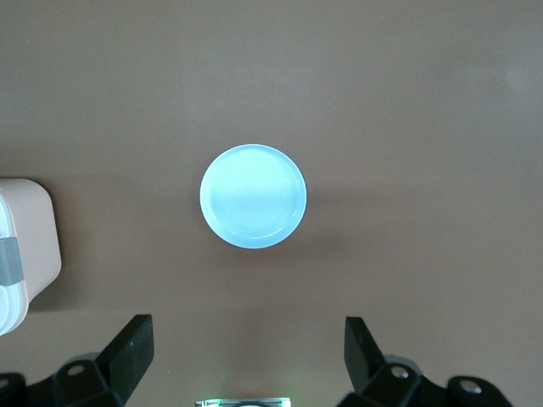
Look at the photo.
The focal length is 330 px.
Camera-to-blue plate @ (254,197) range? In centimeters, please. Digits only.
58.5

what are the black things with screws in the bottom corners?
the gripper's fingers

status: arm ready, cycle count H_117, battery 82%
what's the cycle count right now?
the cycle count is H_117.

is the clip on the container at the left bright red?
no, it's grey

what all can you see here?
a light blue disc, a white container with a clip, black gripper fingers, and part of a greenish-edged object

